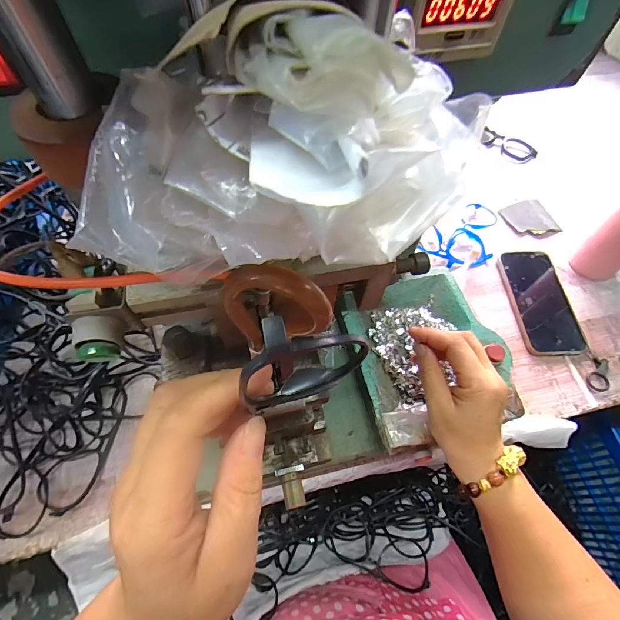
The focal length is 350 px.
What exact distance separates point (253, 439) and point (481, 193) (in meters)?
0.651

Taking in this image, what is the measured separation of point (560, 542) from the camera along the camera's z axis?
28.5cm

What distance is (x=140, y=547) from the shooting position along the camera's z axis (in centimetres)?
13.4

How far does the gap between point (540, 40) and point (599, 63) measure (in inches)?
40.30

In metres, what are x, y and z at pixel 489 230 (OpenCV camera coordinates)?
(0.276, -0.123, 0.545)

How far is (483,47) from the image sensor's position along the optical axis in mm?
165

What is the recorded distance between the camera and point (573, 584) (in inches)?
10.54

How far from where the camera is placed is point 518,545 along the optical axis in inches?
11.27

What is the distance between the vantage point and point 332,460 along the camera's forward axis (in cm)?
35.1

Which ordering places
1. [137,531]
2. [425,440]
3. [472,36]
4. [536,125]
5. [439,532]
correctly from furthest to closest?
[536,125], [439,532], [425,440], [472,36], [137,531]

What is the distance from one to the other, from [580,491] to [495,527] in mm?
800

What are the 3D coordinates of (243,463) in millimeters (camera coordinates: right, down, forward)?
(-29, 67, 155)

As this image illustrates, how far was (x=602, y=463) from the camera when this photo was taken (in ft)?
2.579

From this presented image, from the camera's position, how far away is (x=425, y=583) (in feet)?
1.393

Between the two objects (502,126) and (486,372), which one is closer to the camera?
(486,372)

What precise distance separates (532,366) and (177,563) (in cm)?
46.4

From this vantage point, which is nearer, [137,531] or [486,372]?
[137,531]

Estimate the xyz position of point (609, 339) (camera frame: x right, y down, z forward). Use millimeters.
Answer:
(405, 39, 479)

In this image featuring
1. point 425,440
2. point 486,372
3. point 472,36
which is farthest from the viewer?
point 425,440

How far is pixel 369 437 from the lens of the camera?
1.205ft

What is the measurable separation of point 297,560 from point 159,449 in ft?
1.445

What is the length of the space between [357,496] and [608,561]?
73.4cm

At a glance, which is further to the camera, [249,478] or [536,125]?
[536,125]
